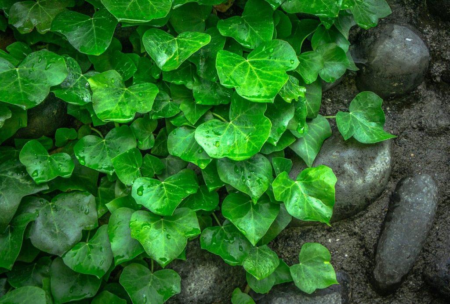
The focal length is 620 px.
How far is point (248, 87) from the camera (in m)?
0.601
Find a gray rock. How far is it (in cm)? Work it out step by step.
Position in the image: (404, 231)
Endpoints: (382, 294), (425, 174)
Span in the image = sqrt((425 - 382)^2 + (294 - 174)^2) = 127 px
Actual span: about 13.9 cm
Depth = focal length * actual span / span in the image = 620 * 13.9 / 127 = 67.9 cm
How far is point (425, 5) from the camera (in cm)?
71.2
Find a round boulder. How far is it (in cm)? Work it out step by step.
Position in the image: (391, 60)
Endpoints: (373, 91), (410, 28)
Span in the image = sqrt((410 - 373)^2 + (91 - 28)^2) = 73 px
Actual span: about 8.1 cm
Depth = focal length * actual span / span in the image = 620 * 8.1 / 73 = 68.8 cm
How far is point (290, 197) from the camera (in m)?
0.624
